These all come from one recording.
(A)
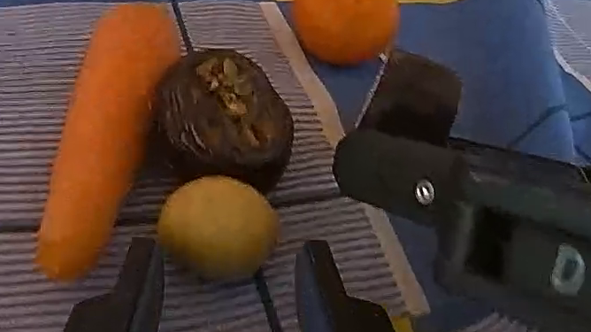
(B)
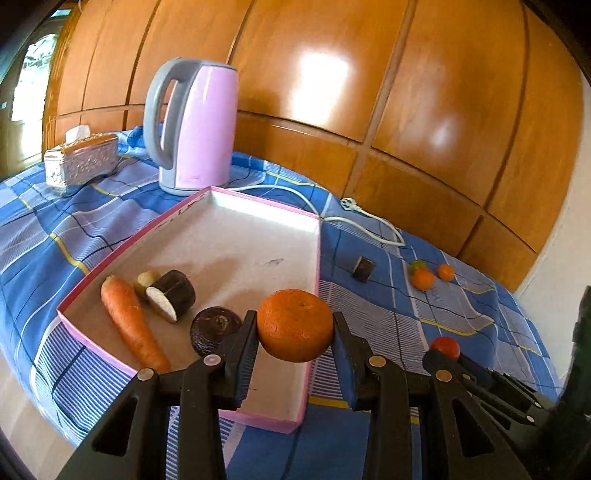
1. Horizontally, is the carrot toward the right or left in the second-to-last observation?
left
